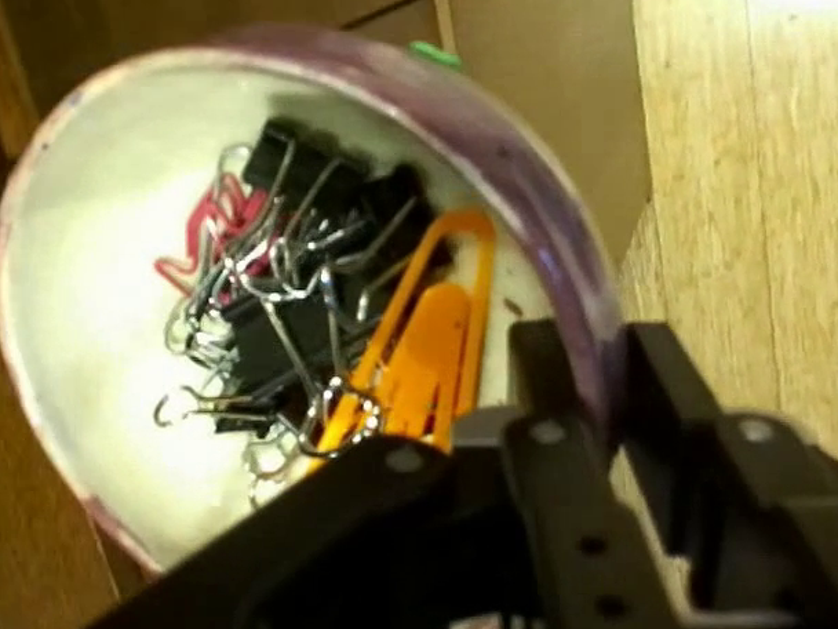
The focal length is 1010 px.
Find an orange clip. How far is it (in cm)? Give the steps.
Pixel: (426, 355)
Edge pixels: (391, 299), (481, 345)
Size in pixels = sqrt((481 - 391)**2 + (345 - 299)**2) = 101 px
True size ~ 1.7 cm
Depth = focal length * true size / size in pixels = 1010 * 1.7 / 101 = 17.0 cm
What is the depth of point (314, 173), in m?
0.18
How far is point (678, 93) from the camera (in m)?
1.27
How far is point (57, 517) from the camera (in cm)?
31.6
